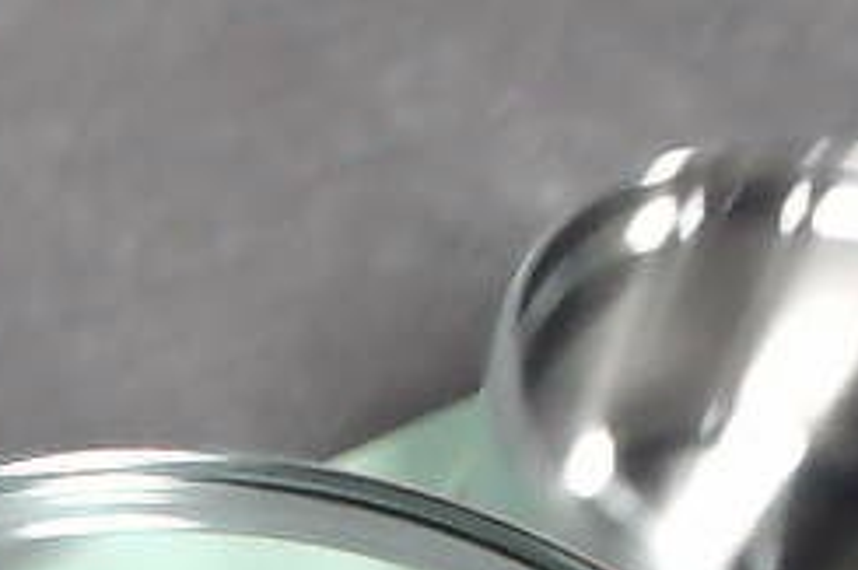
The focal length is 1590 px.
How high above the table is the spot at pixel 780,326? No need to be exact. 99mm
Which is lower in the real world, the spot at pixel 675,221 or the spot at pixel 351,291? the spot at pixel 351,291
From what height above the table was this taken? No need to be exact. 379mm
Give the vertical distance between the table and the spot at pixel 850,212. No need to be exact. 132mm
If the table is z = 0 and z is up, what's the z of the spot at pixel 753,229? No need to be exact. 127mm
